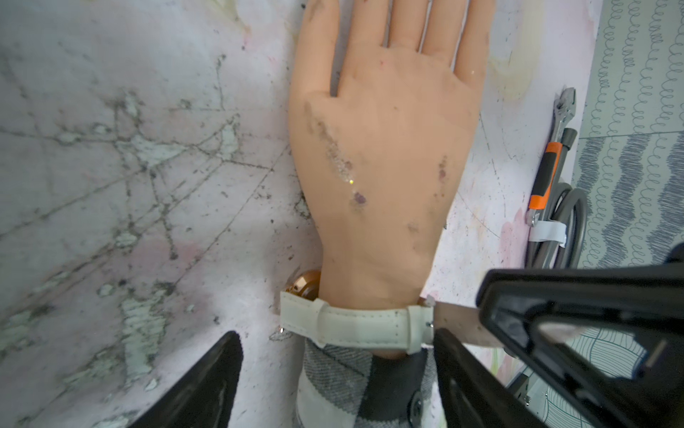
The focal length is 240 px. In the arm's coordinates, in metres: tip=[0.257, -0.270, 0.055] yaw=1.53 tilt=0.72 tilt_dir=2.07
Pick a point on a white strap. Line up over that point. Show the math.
White strap: pixel (395, 329)
Going straight down, the gripper lands at: (337, 344)
Offset right in the picture ≈ 0.017 m
Offset up in the picture ≈ 0.007 m
Picture right, in the arm's axes = (cos(yaw), sin(yaw)) = (cos(1.53), sin(1.53)) = (0.041, 0.999)
Picture up, in the arm's axes = (-sin(yaw), cos(yaw)) = (-0.999, 0.041)
Move = offset right · picture right + offset up · picture up = 0.017 · (0.041, 0.999) + 0.007 · (-0.999, 0.041) = (-0.006, 0.017) m
Goal = tip + move = (0.257, -0.270) + (-0.006, 0.017) = (0.251, -0.253) m
Distance to move = √((-0.006)² + 0.017²) = 0.018 m
Lined up before moving (within 0.02 m)? 0.018 < 0.02, so yes
